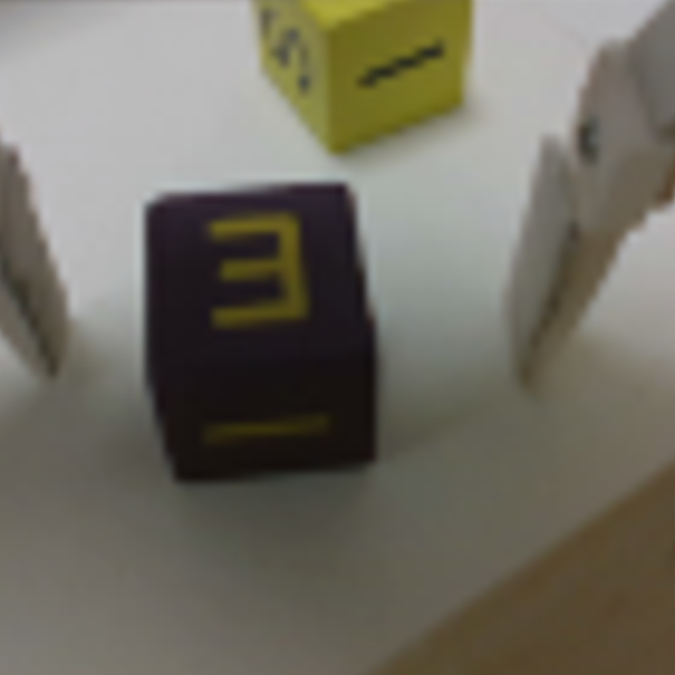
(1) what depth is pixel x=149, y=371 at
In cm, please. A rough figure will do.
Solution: 15
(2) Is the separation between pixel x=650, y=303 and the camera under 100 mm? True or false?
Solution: False
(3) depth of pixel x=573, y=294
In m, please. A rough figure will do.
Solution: 0.18
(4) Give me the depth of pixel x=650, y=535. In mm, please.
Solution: 106
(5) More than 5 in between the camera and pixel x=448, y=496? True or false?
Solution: True
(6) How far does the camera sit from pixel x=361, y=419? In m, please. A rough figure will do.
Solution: 0.16
